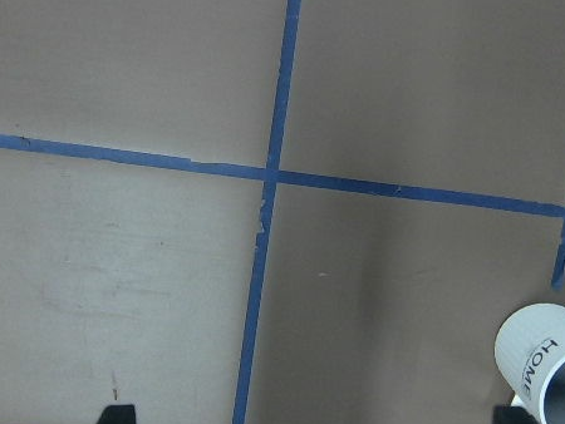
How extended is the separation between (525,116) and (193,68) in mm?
259

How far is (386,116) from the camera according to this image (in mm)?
454

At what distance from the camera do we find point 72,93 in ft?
1.445

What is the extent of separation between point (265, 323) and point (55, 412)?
0.617 feet

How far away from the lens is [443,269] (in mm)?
472

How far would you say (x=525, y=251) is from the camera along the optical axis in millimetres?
474

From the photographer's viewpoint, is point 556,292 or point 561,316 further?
point 556,292

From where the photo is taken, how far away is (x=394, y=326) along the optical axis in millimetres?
476

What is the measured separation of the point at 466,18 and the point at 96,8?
0.280m

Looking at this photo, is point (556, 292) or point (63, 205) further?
point (556, 292)

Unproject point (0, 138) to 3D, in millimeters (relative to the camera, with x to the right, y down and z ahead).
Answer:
(-217, -57, 442)

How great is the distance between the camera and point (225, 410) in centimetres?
47.9

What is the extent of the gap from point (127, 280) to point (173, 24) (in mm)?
202

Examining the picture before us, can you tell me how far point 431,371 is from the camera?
0.483 meters

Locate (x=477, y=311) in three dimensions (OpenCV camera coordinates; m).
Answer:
(0.158, 0.081, 0.478)

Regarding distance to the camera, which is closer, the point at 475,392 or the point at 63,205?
the point at 63,205

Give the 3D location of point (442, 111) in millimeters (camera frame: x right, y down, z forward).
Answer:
(124, -78, 455)

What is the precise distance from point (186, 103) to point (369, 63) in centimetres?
14.4

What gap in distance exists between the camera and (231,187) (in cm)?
45.5

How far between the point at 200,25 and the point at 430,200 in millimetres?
223

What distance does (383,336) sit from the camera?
0.477 meters
